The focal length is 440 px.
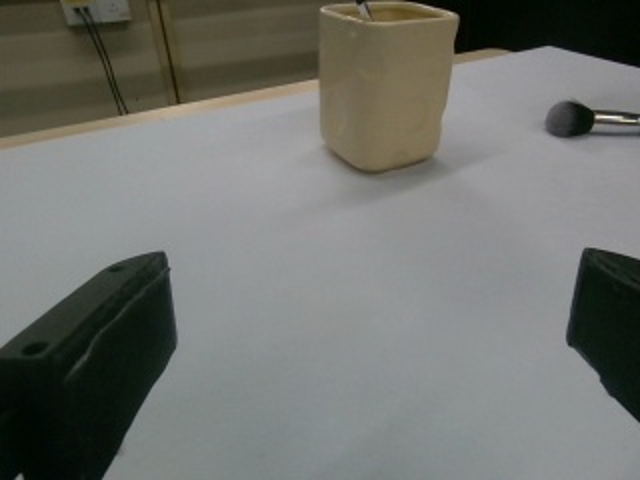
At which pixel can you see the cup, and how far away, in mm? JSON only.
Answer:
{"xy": [387, 85], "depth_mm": 292}

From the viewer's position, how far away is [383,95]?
0.968 feet

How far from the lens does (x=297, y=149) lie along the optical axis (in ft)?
1.239

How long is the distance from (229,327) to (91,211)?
0.155 metres

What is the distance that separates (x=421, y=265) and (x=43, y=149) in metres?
0.340

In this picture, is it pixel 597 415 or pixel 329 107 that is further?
pixel 329 107

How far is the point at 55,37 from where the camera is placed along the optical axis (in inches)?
47.10

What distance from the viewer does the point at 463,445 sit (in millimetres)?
165

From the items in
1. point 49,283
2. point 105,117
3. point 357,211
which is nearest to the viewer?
point 49,283

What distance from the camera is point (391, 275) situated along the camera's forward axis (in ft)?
0.803

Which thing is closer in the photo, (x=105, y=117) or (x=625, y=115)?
(x=625, y=115)

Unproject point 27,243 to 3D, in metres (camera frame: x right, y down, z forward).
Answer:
(-0.183, 0.002, 0.273)

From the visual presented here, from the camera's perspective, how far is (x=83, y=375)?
0.064 meters

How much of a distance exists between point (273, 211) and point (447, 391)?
6.57 inches

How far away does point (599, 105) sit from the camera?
1.508 ft

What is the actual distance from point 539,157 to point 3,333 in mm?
390

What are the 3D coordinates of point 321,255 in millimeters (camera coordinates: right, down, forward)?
(1, 9, 260)

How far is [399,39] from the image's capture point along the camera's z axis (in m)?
0.277
